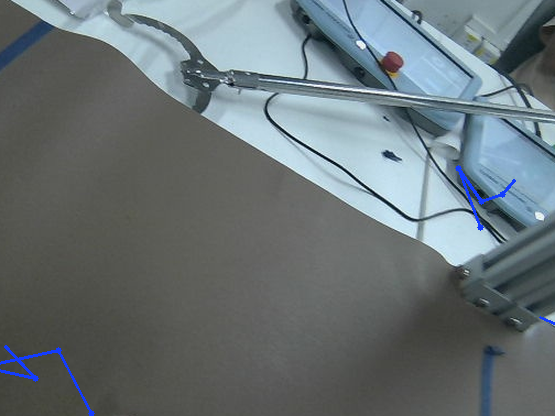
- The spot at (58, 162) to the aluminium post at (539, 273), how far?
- 13.1 in
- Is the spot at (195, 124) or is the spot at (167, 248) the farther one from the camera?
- the spot at (195, 124)
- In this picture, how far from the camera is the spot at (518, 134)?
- 32.9 in
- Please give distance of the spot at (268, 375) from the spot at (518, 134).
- 27.7 in
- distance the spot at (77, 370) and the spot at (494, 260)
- 11.9 in
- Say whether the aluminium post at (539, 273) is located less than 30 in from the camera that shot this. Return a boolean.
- true
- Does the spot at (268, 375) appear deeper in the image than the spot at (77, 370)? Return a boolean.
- true
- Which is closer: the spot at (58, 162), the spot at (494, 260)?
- the spot at (58, 162)
